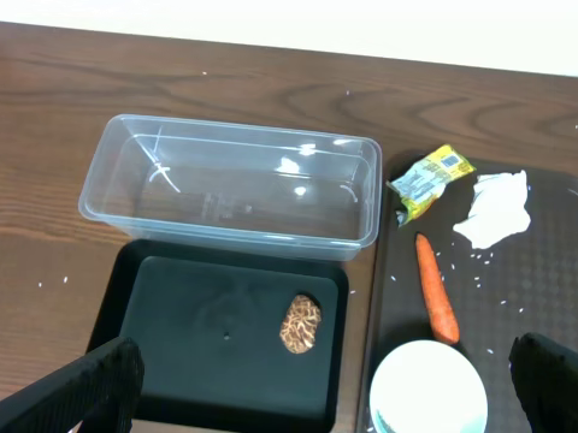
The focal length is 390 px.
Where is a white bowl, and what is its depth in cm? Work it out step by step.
Pixel: (428, 392)
Edges: (371, 386), (483, 386)
Apparent size = 483 - 371 = 112 px
True size ≈ 11.4 cm
Depth = focal length · true size / apparent size = 390 · 11.4 / 112 = 39.7 cm
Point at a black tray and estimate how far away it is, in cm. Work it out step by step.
Pixel: (198, 300)
Edges: (95, 324), (340, 354)
Apparent size = √((340 - 95)² + (354 - 324)²) = 247 px
True size ≈ 27.6 cm
Depth = focal length · true size / apparent size = 390 · 27.6 / 247 = 43.6 cm
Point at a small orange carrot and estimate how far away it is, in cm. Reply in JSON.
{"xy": [443, 322], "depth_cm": 44.5}
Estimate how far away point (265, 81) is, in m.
0.599
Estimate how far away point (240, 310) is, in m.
0.466
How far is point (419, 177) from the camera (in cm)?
49.8
